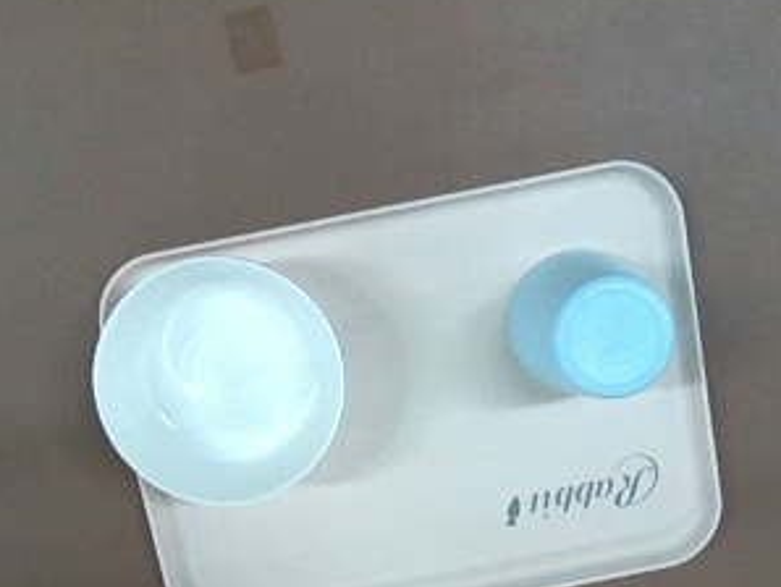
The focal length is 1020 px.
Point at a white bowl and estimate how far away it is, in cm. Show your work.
Pixel: (218, 378)
Opposite edges: (93, 381), (342, 381)
Apparent size = 342 - 93 = 249 px
Real size ≈ 11.8 cm
Distance = focal length × real size / apparent size = 1020 × 11.8 / 249 = 48.3 cm
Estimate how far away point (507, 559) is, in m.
0.562
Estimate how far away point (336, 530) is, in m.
0.557
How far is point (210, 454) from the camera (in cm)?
51.9
